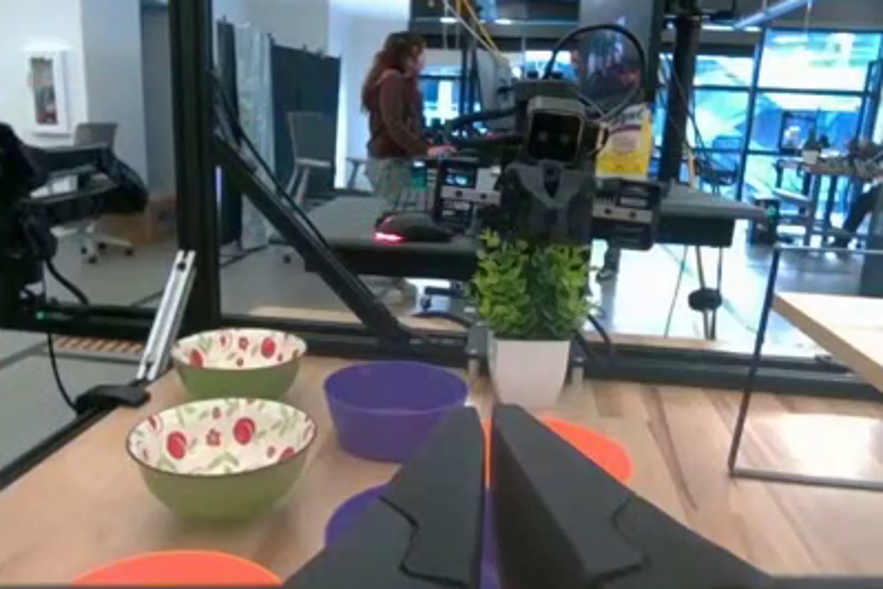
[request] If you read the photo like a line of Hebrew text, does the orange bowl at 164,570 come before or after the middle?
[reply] after
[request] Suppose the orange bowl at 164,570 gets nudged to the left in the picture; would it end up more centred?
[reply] no
